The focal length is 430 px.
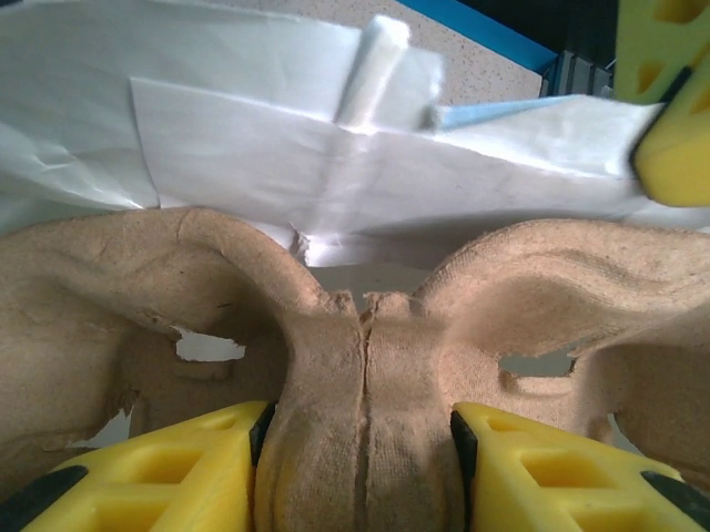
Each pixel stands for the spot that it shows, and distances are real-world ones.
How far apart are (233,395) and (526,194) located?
0.080 metres

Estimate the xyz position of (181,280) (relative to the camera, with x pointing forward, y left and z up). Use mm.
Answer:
(91, 37, -3)

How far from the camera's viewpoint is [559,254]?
0.262 ft

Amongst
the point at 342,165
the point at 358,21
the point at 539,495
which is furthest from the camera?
the point at 358,21

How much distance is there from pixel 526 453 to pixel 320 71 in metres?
0.067

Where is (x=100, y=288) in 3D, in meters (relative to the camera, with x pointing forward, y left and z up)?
(0.087, 0.052, -0.005)

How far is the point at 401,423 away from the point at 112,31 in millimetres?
75

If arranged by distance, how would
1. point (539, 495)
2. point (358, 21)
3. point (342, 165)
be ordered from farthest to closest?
point (358, 21) → point (342, 165) → point (539, 495)

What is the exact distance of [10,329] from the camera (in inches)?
3.61

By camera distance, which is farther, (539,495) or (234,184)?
(234,184)

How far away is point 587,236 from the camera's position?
0.079 metres

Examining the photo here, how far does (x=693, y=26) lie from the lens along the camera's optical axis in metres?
0.072

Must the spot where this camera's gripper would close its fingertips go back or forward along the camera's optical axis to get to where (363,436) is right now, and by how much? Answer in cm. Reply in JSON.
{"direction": "back", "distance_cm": 2.3}

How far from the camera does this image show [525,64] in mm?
539

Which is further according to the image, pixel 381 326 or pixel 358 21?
pixel 358 21

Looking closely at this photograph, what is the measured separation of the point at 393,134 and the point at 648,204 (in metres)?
0.052

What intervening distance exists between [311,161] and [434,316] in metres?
0.035

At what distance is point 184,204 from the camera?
0.083 m

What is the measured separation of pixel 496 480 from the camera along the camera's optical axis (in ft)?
0.207

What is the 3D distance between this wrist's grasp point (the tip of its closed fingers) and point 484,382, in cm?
3.4

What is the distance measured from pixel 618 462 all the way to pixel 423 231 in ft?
0.177

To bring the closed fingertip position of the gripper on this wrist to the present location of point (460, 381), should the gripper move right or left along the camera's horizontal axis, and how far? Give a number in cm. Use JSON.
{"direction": "right", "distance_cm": 2.4}

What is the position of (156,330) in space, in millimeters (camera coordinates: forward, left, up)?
(107, 49, -16)

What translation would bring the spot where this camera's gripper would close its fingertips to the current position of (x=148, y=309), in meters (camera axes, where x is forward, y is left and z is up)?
(0.004, 0.048, 0.024)

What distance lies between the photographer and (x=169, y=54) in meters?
0.064

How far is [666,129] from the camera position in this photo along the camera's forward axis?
0.234 feet
